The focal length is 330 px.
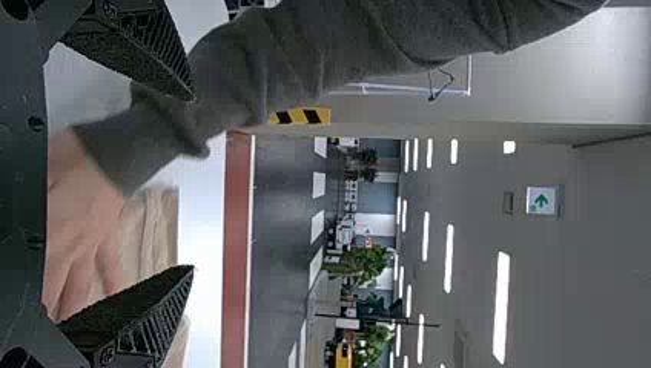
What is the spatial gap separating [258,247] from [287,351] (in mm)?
2300

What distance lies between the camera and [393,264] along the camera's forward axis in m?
8.449

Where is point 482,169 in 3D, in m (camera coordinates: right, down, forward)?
(2.255, -0.189, 4.756)

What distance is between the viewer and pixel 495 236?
4199 millimetres

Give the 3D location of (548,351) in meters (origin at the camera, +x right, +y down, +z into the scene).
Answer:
(1.958, 1.489, 2.887)

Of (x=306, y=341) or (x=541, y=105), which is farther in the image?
(x=306, y=341)

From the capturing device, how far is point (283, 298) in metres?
4.474

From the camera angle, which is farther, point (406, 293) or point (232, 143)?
point (406, 293)

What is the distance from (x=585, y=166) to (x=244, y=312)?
122.58 inches

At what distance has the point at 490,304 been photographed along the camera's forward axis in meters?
4.234

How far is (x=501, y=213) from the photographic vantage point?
4.053 meters

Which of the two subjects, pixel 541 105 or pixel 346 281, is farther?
pixel 346 281

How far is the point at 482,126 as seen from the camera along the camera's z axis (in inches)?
83.40

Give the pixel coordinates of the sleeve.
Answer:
[254, 69]

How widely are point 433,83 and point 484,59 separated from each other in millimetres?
324

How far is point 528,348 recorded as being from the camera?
3210mm

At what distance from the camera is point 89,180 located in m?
0.255

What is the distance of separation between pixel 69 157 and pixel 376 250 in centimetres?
854.6
